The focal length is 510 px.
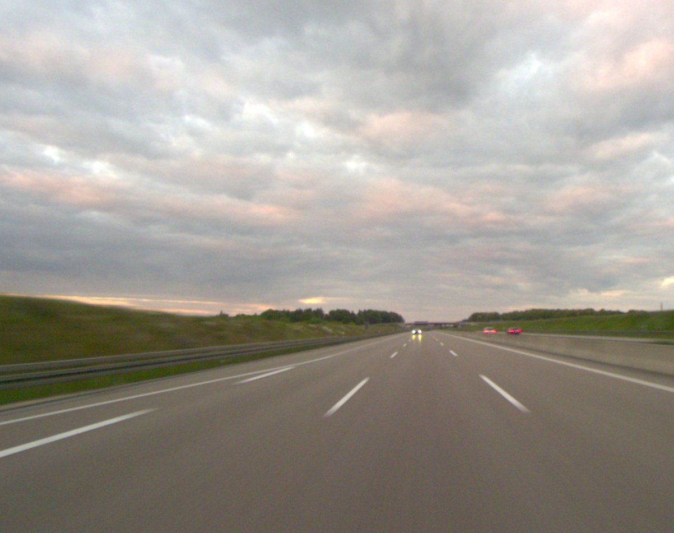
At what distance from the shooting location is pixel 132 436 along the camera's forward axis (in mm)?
8834

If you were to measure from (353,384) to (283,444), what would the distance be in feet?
25.5

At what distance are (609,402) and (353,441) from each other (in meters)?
5.86

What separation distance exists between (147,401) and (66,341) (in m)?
9.88

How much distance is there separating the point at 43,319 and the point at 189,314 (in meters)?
14.6

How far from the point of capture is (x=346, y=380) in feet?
53.6

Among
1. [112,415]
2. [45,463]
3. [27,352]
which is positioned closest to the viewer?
[45,463]

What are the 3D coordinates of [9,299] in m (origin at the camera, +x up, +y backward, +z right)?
(-1.50, -22.69, -12.64)

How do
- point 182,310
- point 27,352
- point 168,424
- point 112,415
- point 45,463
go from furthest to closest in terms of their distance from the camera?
point 182,310, point 27,352, point 112,415, point 168,424, point 45,463

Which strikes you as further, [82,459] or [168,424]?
[168,424]

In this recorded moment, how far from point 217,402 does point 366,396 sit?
3.55 m

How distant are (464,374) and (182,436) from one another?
35.6ft

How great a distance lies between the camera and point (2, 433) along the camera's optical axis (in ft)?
32.3

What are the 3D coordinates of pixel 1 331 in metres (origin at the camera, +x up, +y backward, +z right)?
(-2.38, -19.42, -11.14)

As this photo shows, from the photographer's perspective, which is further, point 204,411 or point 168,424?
point 204,411

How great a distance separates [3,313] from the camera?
69.5 ft

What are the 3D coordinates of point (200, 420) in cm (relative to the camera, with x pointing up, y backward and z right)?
(-300, -1012, -255)

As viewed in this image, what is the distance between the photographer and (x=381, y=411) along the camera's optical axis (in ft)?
32.3

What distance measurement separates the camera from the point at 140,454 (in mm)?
7353

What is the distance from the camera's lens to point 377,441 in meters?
7.28

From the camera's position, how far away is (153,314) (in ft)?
104

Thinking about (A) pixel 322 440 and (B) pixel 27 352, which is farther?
(B) pixel 27 352

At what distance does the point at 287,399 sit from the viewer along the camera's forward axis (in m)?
12.3
